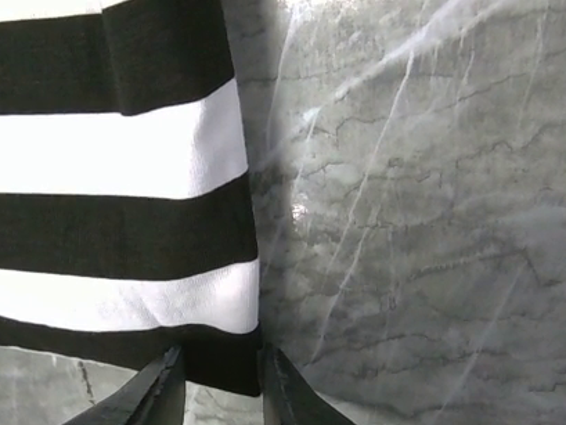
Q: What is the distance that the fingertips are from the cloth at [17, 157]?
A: 3.0 inches
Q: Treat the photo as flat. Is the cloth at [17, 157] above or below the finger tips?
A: above
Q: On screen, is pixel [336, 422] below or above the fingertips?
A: below
